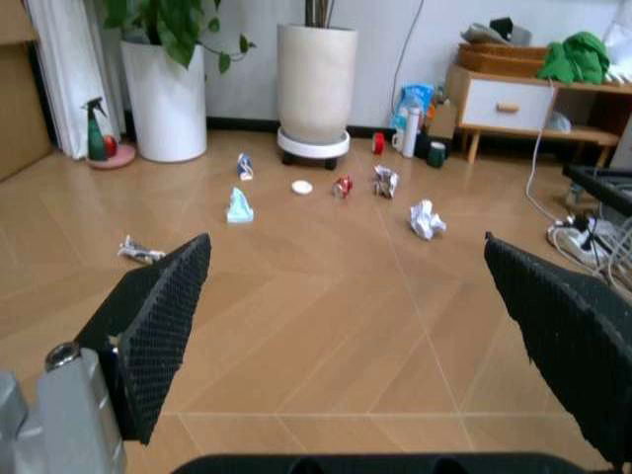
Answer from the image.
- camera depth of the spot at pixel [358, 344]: 0.82m.
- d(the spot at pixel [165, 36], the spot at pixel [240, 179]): 0.55m.
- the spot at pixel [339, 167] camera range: 1.70m.
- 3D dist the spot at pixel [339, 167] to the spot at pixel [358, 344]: 1.01m.
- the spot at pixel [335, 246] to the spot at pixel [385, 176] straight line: 0.54m.
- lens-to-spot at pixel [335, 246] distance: 1.15m.
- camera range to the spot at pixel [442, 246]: 1.20m.
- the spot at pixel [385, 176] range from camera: 1.55m.
